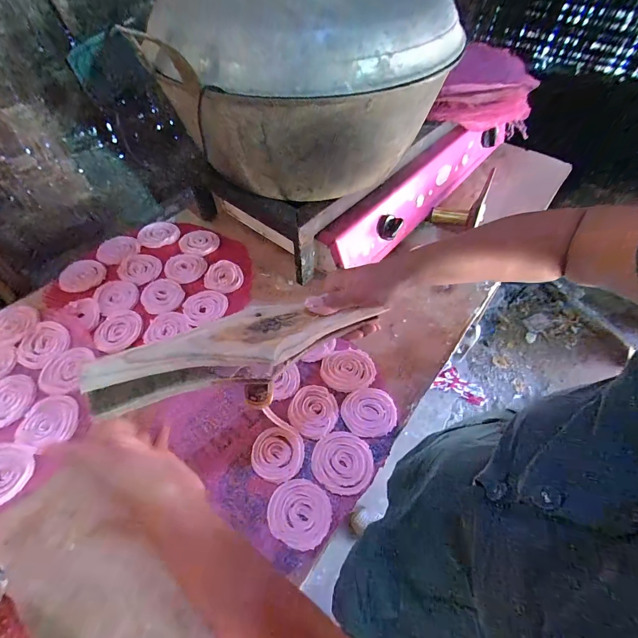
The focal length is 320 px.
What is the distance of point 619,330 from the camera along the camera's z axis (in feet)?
5.422

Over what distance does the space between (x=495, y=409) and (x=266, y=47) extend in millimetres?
1565

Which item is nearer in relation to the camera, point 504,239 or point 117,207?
point 504,239

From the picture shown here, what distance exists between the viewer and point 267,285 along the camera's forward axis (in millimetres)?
620

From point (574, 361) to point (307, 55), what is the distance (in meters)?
1.865

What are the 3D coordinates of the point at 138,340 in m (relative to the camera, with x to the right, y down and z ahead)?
(-0.298, 0.036, 0.530)

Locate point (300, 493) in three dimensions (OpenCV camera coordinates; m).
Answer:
(-0.023, 0.217, 0.400)

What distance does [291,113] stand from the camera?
36.9 cm

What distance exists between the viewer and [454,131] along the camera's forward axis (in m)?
0.713

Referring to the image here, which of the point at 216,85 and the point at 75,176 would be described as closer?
the point at 216,85

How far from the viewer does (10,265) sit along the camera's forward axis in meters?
0.671

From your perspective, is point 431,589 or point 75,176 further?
point 75,176

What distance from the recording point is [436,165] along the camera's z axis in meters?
0.698

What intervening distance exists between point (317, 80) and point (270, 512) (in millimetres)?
495

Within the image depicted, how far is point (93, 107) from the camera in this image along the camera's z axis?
0.694 m

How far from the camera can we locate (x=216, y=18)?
0.394 metres

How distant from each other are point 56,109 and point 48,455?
26.38 inches

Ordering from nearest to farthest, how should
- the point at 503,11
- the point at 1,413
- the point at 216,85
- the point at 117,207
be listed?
the point at 216,85 < the point at 1,413 < the point at 117,207 < the point at 503,11

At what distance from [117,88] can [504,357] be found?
1785 mm

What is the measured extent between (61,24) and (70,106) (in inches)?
5.18

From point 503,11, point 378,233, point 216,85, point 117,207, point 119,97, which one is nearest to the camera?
point 216,85

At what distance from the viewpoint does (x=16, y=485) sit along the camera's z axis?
396 millimetres

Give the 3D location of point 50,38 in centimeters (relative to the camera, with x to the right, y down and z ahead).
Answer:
(-49.2, -51.4, 58.9)
